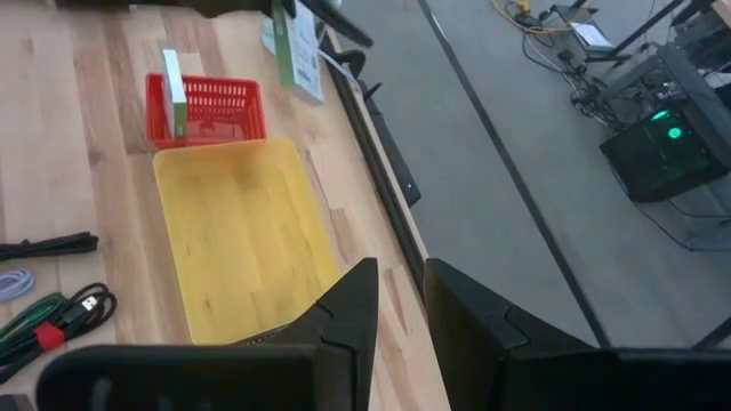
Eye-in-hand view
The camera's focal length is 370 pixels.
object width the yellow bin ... 204 mm
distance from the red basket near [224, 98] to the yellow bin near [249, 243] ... 234 mm
